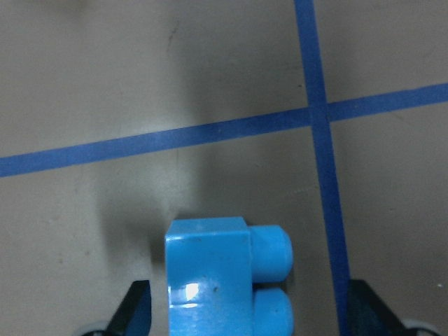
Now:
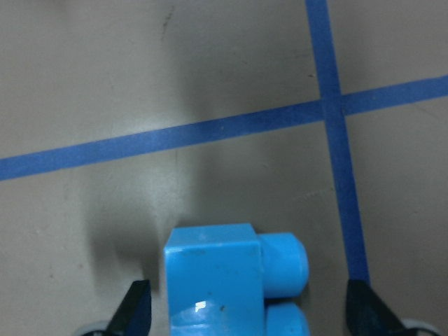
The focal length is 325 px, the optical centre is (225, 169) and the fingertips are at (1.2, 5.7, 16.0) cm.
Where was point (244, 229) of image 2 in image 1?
[237, 221]
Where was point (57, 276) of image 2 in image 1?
[66, 262]
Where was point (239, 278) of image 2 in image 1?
[231, 263]
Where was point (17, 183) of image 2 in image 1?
[32, 177]
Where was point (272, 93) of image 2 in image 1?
[265, 100]
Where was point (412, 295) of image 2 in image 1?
[388, 285]
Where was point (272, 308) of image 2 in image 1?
[260, 292]
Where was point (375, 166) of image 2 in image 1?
[356, 167]
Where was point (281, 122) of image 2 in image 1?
[273, 126]
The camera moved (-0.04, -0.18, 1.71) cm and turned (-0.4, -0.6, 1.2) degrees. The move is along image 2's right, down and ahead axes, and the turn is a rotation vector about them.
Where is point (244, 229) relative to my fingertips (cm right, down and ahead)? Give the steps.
Match in image 1: (237, 221)
Lens distortion: small, but there's too little parallax to triangulate reliably
Depth ≈ 14.7 cm
Right of the camera = (x - centre x) * depth / focal length = (244 - 225) * 14.7 / 325 = 0.9 cm
Down from the camera = (y - centre y) * depth / focal length = (229 - 169) * 14.7 / 325 = 2.7 cm
Offset = (right, down, depth) - fingertips = (0.9, 2.7, 14.7) - (1.2, 5.7, 16.0) = (-0.3, -3.0, -1.3) cm
Would closing now pinch that exact spot? no
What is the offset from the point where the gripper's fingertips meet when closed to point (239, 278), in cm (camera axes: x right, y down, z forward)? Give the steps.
Match in image 1: (231, 263)
Lens distortion: small
Corrected for the turn = (231, 263) rotated by (0.4, 0.6, -1.2) degrees = (236, 260)
Disparity in y = 260 - 278 = -18 px
Pixels from centre = 260 - 169 = 91 px
Depth = (focal length * move down - pixels from centre * move ahead) / disparity = (325 * (-0.18) - 91 * 1.71) / (-18) = (-58.5 - 155.61) / (-18) = -214.11 / (-18) = 11.9 cm
Right of the camera = (x - centre x) * depth / focal length = (239 - 225) * 11.9 / 325 = 0.5 cm
Down from the camera = (y - centre y) * depth / focal length = (278 - 169) * 11.9 / 325 = 4.0 cm
Offset = (right, down, depth) - fingertips = (0.5, 4.0, 11.9) - (1.2, 5.7, 16.0) = (-0.7, -1.7, -4.1) cm
Would closing now pinch that exact spot? no
